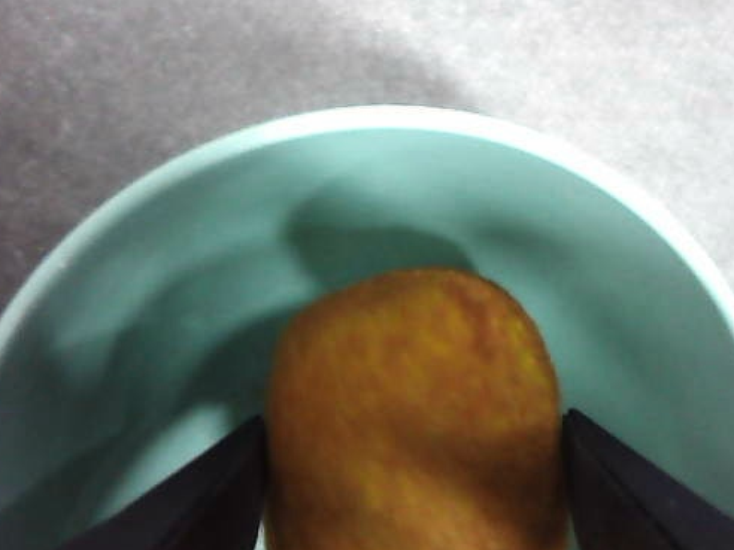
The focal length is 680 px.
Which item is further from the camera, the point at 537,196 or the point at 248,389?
the point at 248,389

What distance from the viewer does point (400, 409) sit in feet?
0.330

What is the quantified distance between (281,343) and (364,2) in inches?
3.01

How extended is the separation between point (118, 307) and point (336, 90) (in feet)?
0.214

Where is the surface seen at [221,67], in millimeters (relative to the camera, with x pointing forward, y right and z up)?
(145, -30, 44)

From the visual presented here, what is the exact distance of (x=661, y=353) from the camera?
0.113 m

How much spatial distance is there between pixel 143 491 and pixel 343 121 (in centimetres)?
9.3

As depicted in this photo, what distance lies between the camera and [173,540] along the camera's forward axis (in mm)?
86

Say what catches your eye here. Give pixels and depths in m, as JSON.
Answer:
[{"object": "orange-brown fruit", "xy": [415, 434], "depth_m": 0.099}]

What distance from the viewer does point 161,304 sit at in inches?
4.97

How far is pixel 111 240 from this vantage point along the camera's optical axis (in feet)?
0.315

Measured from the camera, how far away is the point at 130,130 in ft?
0.475

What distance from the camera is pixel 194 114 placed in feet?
0.476

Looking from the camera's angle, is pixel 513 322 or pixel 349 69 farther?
pixel 349 69

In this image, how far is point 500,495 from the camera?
0.326ft

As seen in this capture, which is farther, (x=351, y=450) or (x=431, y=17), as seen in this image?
(x=431, y=17)

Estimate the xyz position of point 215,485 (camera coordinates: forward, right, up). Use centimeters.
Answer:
(9.8, -2.1, -3.0)
